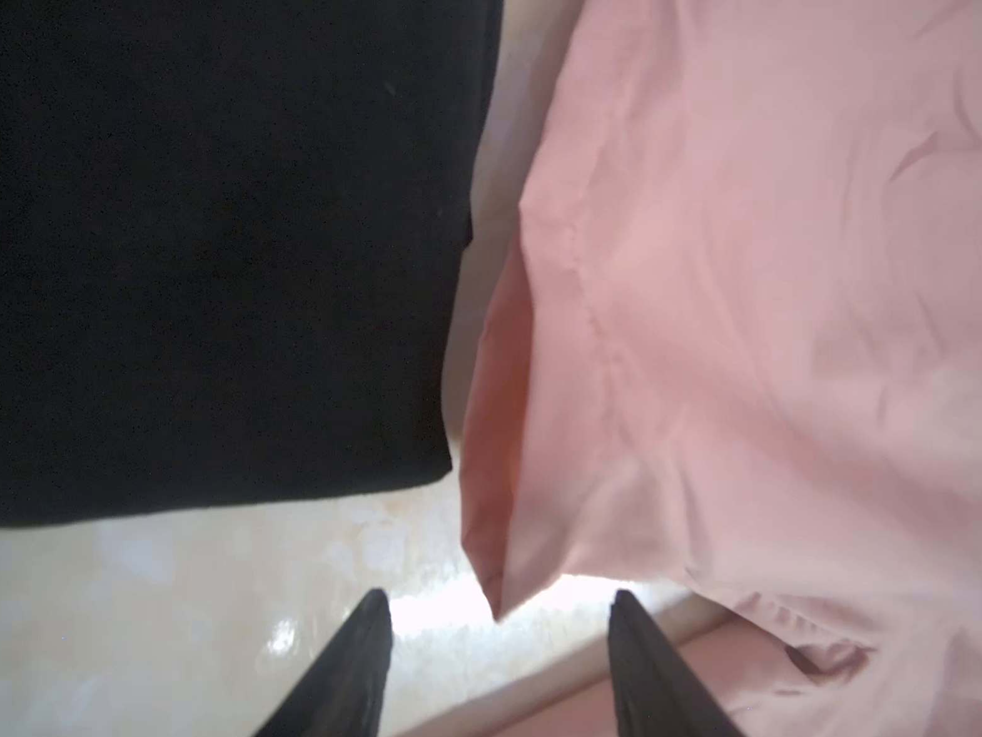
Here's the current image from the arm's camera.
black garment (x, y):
172,260
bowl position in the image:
no bowl visible
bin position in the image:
no bin in view
